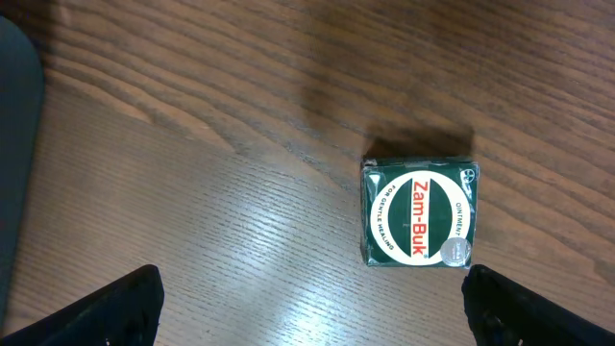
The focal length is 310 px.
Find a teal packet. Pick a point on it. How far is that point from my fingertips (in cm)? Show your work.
Where the fingertips would meet: at (306, 284), depth ~ 9.5 cm
Teal packet: at (419, 191), depth ~ 17.4 cm
Forward = object depth - fingertip depth = 17.4 - 9.5 = 7.9 cm
Right of the fingertips ~ 6.2 cm
Down from the fingertips ~ -2.4 cm
Distance = sqrt(forward**2 + right**2 + down**2) = sqrt(7.9**2 + 6.2**2 + (-2.4)**2) = 10.3 cm
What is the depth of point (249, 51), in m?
0.192
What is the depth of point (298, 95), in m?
0.195
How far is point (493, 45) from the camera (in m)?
0.178
